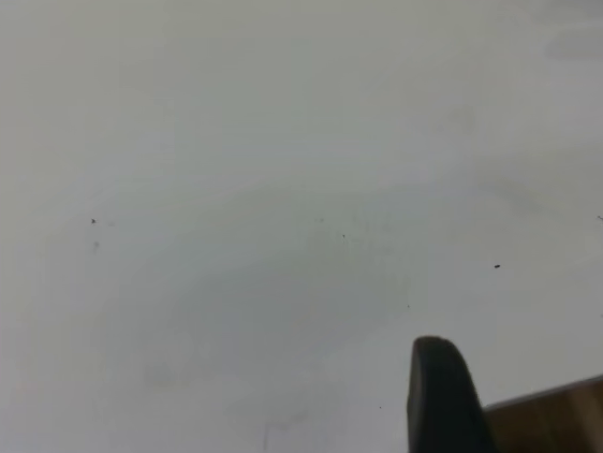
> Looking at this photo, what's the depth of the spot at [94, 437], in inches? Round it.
16 in.
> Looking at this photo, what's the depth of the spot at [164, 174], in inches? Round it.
20 in.
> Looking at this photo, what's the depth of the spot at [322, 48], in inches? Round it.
22 in.
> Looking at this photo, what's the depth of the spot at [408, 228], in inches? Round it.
19 in.
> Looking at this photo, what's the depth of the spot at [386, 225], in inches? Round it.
19 in.
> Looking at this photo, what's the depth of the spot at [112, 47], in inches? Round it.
22 in.
